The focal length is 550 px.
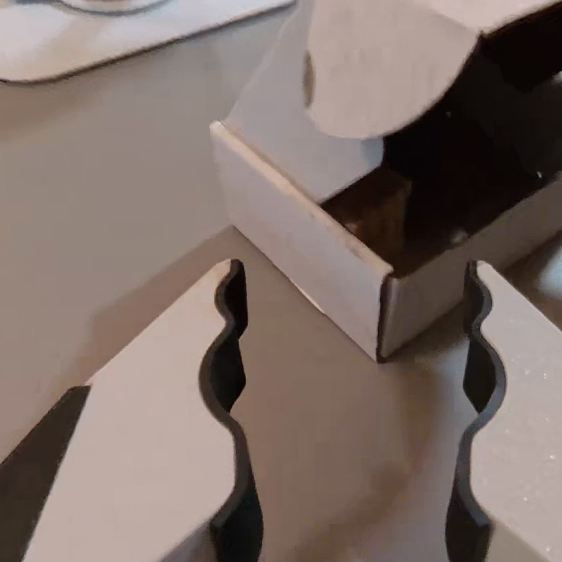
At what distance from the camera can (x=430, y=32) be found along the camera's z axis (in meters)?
0.114

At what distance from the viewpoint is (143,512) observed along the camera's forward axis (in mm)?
72

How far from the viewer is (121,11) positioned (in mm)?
409

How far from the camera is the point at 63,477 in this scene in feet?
0.260

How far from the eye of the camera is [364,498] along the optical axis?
178 mm

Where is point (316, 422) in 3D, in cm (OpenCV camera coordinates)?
(1.5, 5.3, 19.9)

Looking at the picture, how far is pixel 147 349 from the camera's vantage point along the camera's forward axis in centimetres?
10.4

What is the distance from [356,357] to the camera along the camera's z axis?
216 millimetres

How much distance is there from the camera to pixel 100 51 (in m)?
0.379

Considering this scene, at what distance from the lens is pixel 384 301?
0.610ft
